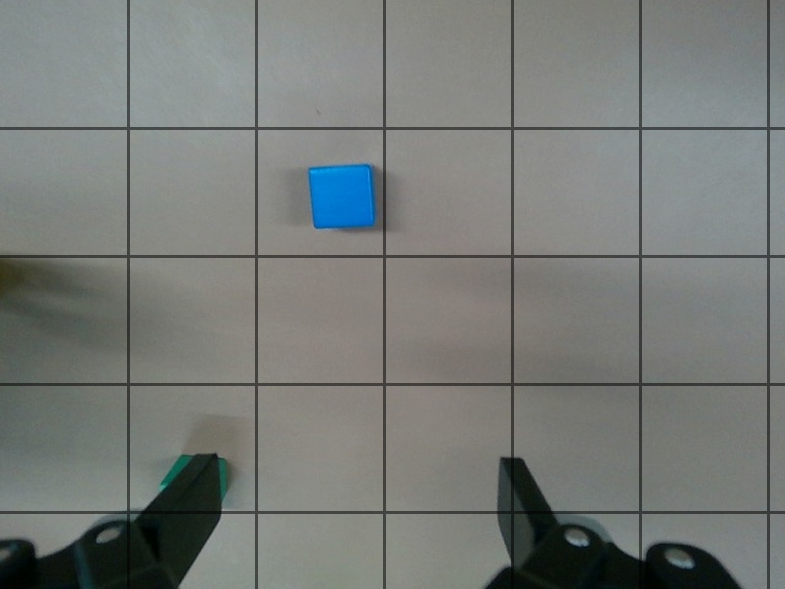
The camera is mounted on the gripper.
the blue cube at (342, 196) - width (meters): 0.052
